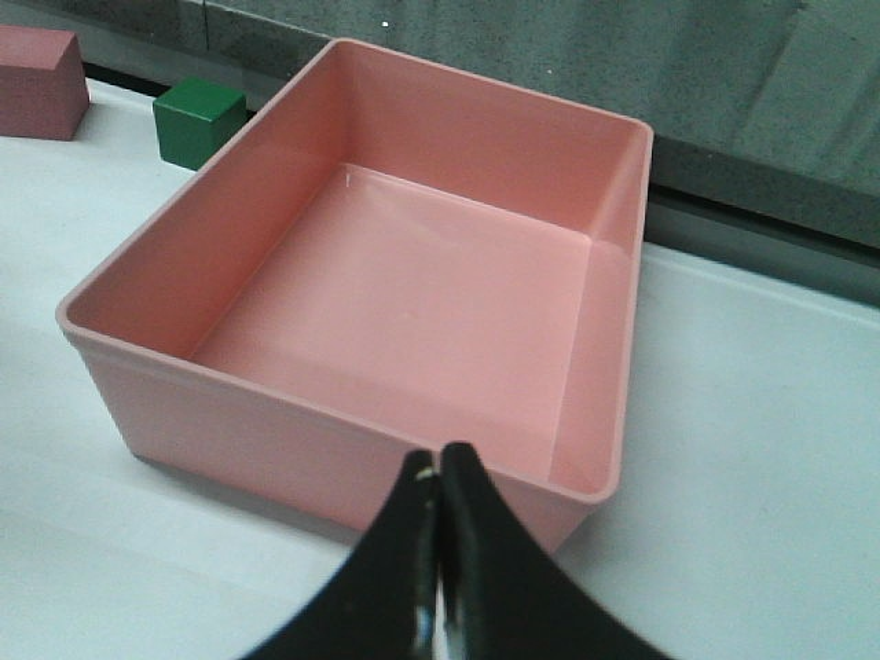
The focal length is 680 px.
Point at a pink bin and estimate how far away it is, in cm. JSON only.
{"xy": [395, 271], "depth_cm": 47.5}
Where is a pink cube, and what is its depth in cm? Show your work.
Position in the image: (44, 95)
Edges: (44, 29), (44, 138)
Size in pixels = 138 − 29 = 109 px
Real size ≈ 8.0 cm
Depth = focal length × real size / size in pixels = 680 × 8.0 / 109 = 49.9 cm
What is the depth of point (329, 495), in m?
0.317
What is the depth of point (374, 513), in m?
0.317
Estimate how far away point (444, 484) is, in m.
0.098
